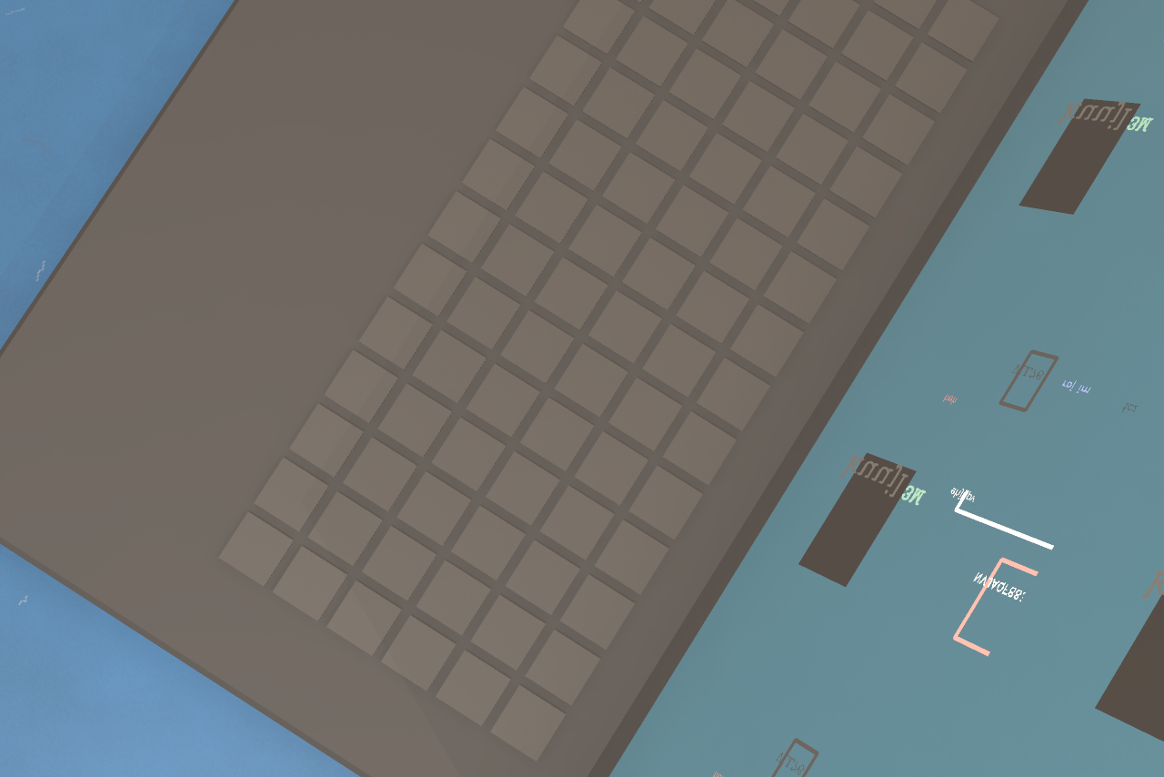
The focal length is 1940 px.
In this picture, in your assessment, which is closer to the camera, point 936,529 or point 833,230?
point 936,529

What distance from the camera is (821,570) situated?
0.534m

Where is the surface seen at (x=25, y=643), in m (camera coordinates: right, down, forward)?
(-0.167, 0.077, 0.581)

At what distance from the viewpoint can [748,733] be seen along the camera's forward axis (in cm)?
52.0

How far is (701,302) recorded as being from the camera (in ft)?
1.899

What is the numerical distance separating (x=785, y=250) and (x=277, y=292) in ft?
0.501

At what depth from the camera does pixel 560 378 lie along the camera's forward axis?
57.7 centimetres

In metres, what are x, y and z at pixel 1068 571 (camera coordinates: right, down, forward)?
(0.117, 0.044, 0.466)

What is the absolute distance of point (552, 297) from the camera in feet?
1.900

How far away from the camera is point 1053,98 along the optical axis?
0.569 metres

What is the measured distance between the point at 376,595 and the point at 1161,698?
237 mm

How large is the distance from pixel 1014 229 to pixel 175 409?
0.823 ft

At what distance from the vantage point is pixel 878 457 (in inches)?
21.31

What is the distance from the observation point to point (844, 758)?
1.603ft

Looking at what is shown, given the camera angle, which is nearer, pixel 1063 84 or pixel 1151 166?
pixel 1151 166

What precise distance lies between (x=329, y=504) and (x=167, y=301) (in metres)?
0.079

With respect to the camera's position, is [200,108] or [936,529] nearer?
[936,529]

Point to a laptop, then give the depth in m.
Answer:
[630, 386], 0.577 m
